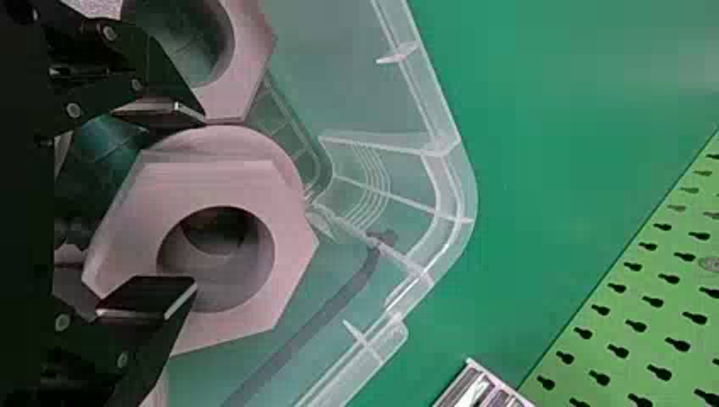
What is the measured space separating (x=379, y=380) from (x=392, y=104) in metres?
0.32

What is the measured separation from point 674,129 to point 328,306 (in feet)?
2.36

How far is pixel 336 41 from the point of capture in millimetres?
166

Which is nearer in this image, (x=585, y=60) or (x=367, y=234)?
(x=367, y=234)

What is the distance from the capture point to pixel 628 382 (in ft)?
1.61

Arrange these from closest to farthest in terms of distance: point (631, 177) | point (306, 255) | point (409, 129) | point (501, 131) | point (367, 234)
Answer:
point (409, 129)
point (306, 255)
point (367, 234)
point (501, 131)
point (631, 177)

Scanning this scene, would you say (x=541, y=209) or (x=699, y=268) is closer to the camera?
(x=541, y=209)

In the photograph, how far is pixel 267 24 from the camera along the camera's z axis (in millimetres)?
196

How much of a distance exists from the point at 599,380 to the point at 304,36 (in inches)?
23.60

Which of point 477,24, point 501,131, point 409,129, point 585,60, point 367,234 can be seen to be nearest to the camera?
point 409,129

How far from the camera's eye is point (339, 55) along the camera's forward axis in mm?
172

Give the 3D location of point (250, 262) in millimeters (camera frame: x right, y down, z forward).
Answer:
(-63, 31, 209)

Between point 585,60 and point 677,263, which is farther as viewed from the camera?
point 677,263

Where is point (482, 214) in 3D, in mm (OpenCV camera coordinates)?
(137, 9, 413)

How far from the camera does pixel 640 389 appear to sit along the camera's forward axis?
0.48 meters

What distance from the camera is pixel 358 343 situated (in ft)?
0.56

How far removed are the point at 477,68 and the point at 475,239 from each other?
0.18 meters

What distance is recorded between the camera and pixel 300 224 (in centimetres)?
19.5

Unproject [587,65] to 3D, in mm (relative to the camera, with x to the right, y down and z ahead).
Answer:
(279, -175, 446)

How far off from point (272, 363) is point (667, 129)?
728mm

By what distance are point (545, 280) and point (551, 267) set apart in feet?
0.07

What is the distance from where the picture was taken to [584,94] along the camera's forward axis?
1.501ft

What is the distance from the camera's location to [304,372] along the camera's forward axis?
0.575 ft
